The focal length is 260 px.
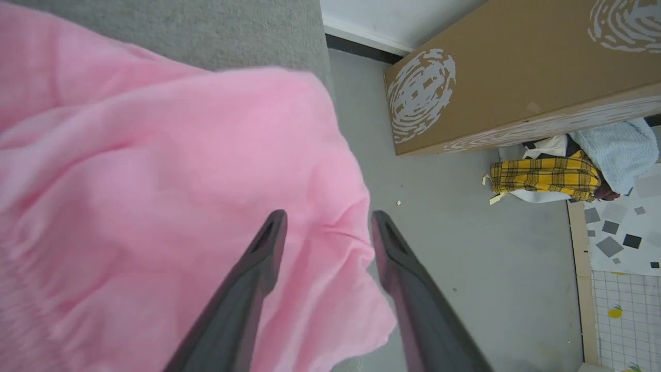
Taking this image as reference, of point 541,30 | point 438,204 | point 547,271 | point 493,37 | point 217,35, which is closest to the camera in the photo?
point 217,35

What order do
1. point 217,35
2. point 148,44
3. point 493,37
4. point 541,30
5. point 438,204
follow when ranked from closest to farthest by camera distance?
point 148,44
point 217,35
point 541,30
point 493,37
point 438,204

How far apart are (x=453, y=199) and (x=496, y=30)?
1.591 feet

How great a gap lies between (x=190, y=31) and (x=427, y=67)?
1.883ft

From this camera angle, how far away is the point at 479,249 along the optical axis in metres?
0.845

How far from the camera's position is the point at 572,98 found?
0.384m

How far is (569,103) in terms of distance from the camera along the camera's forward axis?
38.9cm

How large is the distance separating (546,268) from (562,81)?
3.137 feet

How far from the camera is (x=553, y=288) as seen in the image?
101.4cm

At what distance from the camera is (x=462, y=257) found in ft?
2.584

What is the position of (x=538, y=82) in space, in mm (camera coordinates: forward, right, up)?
(409, 346, 170)

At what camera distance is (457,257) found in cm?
77.6

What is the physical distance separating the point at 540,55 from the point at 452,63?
165 millimetres

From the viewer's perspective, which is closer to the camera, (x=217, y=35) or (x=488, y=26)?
(x=217, y=35)

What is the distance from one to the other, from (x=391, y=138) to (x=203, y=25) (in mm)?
604

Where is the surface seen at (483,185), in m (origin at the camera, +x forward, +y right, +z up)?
(0.860, 0.522, -0.002)

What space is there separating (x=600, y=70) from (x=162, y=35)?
0.543m

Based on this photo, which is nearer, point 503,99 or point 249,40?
point 249,40

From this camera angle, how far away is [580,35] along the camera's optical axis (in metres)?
0.362

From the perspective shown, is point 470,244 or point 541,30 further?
point 470,244

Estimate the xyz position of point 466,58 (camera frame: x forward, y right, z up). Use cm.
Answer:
(51.2, 27.9, 25.9)

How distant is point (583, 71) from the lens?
367 millimetres

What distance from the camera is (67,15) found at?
11.2cm
